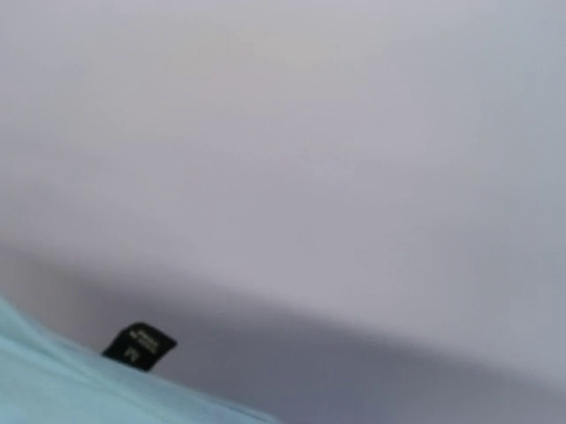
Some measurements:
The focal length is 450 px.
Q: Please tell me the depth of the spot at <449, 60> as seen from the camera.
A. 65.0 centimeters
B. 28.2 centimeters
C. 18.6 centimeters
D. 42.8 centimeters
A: B. 28.2 centimeters
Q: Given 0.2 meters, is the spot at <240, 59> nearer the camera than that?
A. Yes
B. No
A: B. No
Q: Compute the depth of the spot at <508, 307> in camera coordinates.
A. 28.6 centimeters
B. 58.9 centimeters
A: A. 28.6 centimeters
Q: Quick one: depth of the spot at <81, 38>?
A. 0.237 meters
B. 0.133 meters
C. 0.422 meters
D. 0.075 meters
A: C. 0.422 meters
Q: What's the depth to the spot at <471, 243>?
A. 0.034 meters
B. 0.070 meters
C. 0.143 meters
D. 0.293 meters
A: D. 0.293 meters
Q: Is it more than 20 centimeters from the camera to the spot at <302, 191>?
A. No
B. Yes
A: B. Yes
